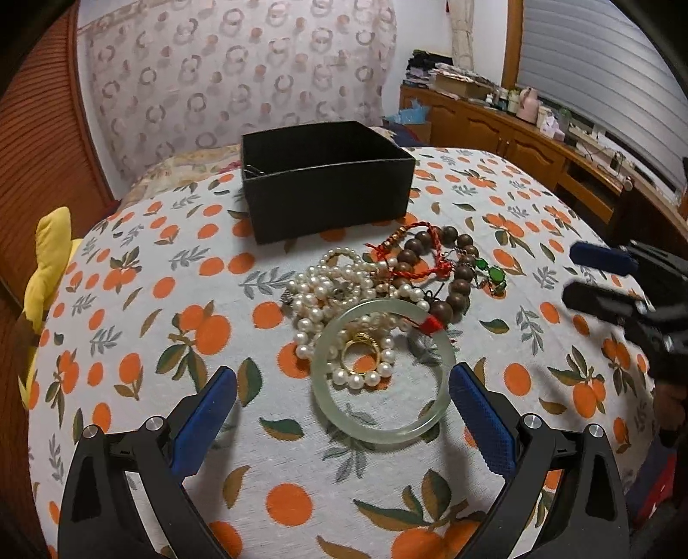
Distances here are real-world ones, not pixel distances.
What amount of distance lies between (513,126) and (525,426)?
1.59 metres

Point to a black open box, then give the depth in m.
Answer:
[327,189], 0.177 m

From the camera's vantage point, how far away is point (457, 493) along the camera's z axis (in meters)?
0.09

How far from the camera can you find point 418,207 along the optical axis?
0.23m

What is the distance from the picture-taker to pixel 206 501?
83 mm

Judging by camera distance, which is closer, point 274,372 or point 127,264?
point 274,372

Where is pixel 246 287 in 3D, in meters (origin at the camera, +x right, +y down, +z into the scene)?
(-0.065, -0.003, 0.168)

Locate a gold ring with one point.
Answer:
(361, 348)

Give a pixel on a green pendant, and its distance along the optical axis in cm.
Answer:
(495, 273), 17.1 cm

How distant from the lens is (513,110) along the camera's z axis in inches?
45.59

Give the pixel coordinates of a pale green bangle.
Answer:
(383, 422)

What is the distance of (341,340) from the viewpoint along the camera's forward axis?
0.13m

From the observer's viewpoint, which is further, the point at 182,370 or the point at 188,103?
the point at 188,103

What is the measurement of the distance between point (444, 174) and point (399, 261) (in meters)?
0.19

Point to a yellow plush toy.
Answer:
[43,275]

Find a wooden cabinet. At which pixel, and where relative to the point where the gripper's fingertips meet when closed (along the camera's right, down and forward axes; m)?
[516, 133], offset (0.931, -0.893, 0.877)

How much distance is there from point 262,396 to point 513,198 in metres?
0.34

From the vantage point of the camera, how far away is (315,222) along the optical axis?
195 millimetres

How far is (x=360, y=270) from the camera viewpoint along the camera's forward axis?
0.17m

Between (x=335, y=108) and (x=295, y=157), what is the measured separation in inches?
76.47

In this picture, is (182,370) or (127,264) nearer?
(182,370)

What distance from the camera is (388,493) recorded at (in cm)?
9.3

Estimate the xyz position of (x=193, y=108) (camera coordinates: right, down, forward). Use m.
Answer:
(-1.068, -1.311, 1.305)
